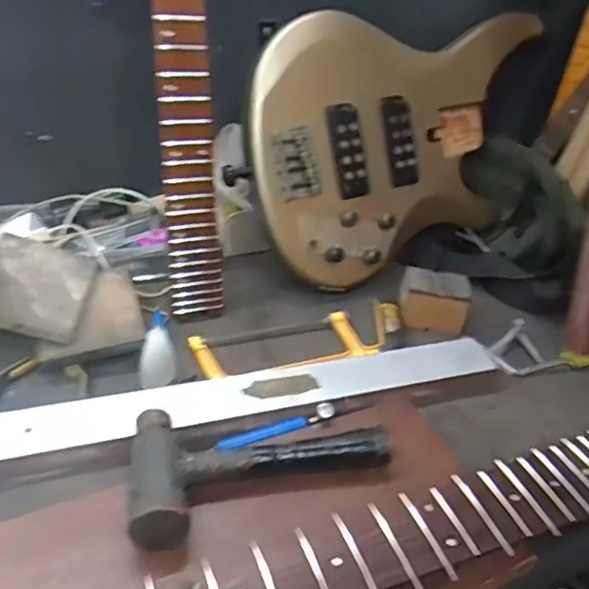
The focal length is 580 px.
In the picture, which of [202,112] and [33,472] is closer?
[33,472]

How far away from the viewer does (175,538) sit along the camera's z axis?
399mm

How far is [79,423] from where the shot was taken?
48.2 cm

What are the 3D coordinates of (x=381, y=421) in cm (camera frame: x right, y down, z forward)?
(7.4, 10.9, 49.2)

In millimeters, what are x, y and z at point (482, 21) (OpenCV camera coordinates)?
(266, -386, 812)

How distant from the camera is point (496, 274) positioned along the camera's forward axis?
760mm

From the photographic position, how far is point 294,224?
66.3cm

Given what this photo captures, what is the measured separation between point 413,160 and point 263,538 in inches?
19.35

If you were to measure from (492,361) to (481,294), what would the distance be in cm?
14.9

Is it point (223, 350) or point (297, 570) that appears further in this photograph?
point (223, 350)

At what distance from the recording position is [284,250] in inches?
26.37

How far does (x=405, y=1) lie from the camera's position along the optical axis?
0.810 meters

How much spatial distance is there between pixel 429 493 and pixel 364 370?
14.7 cm

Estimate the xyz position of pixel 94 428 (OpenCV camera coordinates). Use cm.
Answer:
(-16.7, 11.2, 48.1)

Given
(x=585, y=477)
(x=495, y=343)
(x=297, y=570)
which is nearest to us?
(x=297, y=570)

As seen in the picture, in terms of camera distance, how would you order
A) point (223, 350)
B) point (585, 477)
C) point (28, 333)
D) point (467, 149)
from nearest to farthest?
point (585, 477) < point (28, 333) < point (223, 350) < point (467, 149)

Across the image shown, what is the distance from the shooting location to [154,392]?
514mm

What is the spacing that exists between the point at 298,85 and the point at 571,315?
40.7 cm

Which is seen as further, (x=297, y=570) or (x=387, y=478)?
(x=387, y=478)

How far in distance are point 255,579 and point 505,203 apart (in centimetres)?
62.2

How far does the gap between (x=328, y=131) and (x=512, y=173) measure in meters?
0.280

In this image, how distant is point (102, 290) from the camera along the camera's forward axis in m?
0.592

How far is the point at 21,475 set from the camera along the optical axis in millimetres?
459
